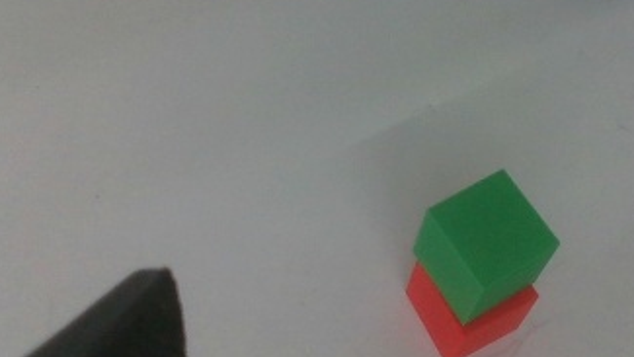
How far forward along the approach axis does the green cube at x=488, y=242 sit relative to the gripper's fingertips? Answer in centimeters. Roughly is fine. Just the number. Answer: 27
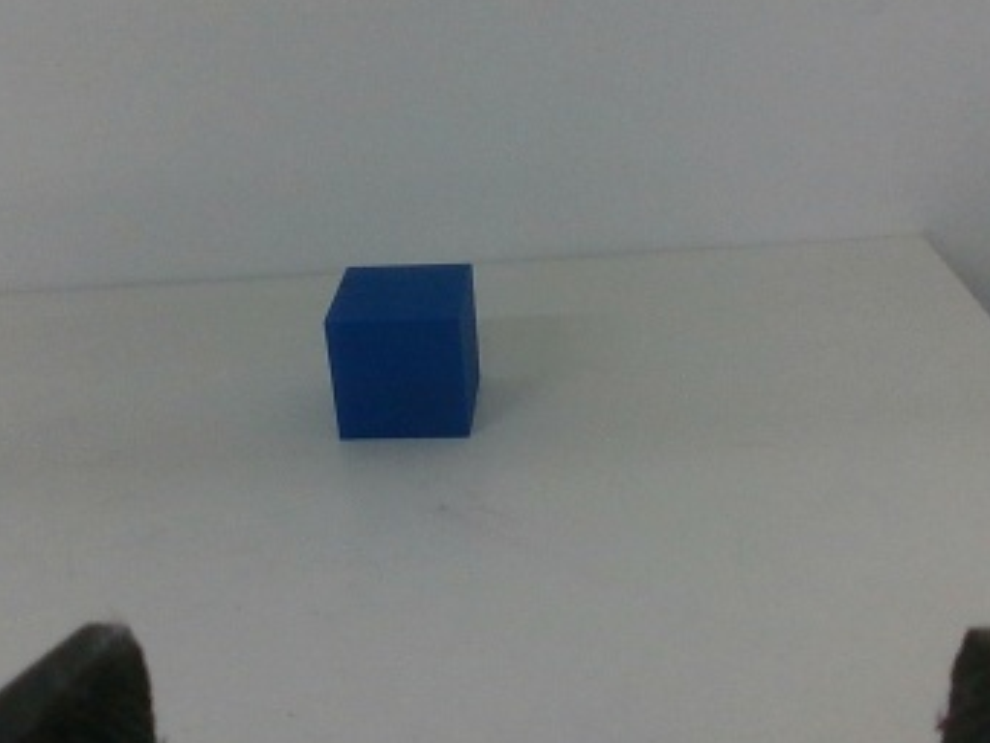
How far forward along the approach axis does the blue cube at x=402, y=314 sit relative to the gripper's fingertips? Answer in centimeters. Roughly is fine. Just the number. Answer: 35
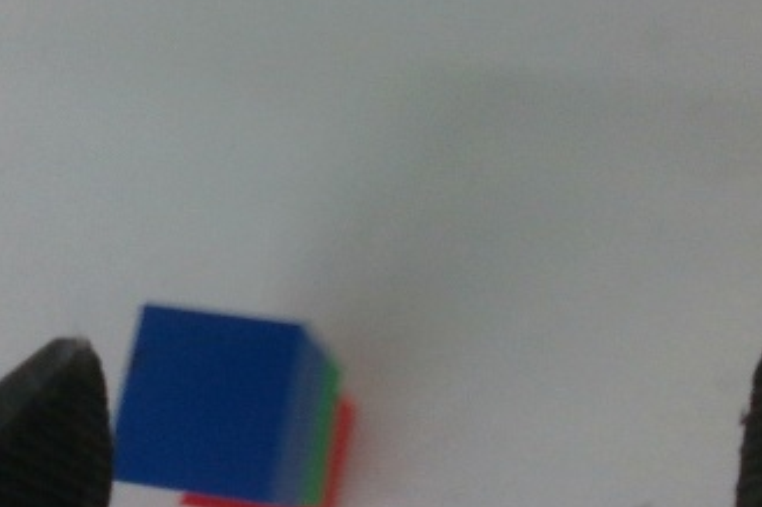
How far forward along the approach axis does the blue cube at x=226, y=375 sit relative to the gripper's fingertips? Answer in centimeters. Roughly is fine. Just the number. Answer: 17
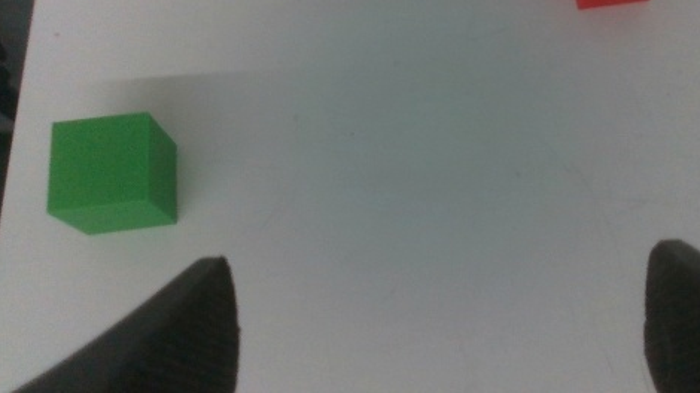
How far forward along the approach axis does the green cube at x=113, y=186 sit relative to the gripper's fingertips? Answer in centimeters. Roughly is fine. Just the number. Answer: 21
